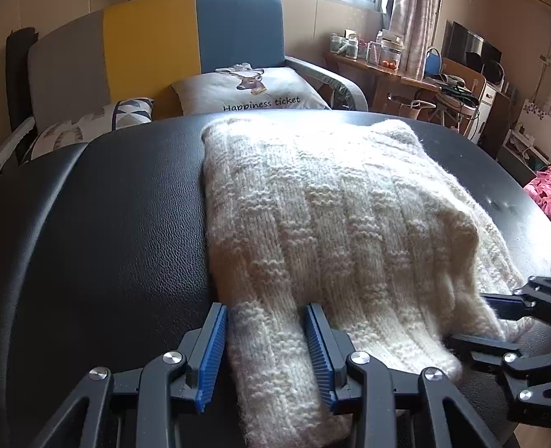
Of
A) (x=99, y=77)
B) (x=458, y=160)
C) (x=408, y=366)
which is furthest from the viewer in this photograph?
(x=99, y=77)

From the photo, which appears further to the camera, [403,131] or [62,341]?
[403,131]

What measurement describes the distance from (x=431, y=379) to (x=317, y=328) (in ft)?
0.17

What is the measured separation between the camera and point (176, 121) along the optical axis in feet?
1.26

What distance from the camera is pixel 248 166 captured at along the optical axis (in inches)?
6.06

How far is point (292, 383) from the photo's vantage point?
9.5 cm

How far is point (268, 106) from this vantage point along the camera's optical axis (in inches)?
32.04

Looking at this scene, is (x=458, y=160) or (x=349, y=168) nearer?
(x=349, y=168)

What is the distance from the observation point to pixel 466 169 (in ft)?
1.21

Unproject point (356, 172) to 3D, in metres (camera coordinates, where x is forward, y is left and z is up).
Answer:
(0.148, -0.050, 0.032)

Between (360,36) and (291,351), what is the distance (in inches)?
69.96

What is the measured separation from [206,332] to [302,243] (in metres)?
0.06

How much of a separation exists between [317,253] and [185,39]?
3.463 ft

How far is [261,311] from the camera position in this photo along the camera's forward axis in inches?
4.59

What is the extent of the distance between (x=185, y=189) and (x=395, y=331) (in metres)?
0.23

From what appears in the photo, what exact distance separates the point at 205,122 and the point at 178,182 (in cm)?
16.9

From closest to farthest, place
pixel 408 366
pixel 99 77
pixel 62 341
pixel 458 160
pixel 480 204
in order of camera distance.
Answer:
pixel 408 366 < pixel 62 341 < pixel 480 204 < pixel 458 160 < pixel 99 77

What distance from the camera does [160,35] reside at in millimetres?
714

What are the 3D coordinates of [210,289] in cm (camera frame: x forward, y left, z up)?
(17.3, 4.6, -4.6)

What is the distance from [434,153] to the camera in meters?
0.39

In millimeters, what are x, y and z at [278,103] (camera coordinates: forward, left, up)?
(823, -14, 422)

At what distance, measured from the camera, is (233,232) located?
0.437 feet

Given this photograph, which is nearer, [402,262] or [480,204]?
[402,262]
